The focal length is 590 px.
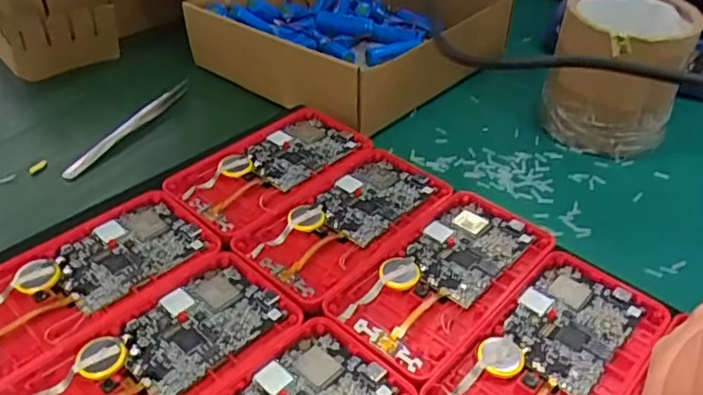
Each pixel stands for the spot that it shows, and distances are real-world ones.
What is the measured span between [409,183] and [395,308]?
0.09m

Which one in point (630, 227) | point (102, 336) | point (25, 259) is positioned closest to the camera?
point (102, 336)

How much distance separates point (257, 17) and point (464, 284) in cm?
34.3

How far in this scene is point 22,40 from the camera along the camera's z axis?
47.2 centimetres

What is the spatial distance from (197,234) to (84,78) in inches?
11.02

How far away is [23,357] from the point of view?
0.824 ft

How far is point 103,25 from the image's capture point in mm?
497

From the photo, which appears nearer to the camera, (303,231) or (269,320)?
(269,320)

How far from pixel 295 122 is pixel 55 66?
0.763 ft

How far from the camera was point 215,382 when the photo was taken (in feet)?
0.80

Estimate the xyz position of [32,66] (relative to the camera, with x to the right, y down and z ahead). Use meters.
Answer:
(-0.260, -0.107, 0.485)

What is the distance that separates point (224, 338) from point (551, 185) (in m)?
0.23

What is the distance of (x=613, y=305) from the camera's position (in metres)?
0.28

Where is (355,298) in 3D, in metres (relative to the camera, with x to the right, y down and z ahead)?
(0.002, 0.048, 0.283)

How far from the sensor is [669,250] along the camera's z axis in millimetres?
392

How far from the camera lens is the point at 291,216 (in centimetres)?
32.5

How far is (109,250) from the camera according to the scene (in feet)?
0.98

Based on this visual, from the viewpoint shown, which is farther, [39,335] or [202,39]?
[202,39]

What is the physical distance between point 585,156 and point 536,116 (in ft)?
0.17

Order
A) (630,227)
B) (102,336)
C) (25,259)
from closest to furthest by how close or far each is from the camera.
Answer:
(102,336) → (25,259) → (630,227)

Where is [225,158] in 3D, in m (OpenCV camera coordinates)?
(-0.077, -0.024, 0.361)

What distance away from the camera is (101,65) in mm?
518

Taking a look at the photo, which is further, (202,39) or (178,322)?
(202,39)
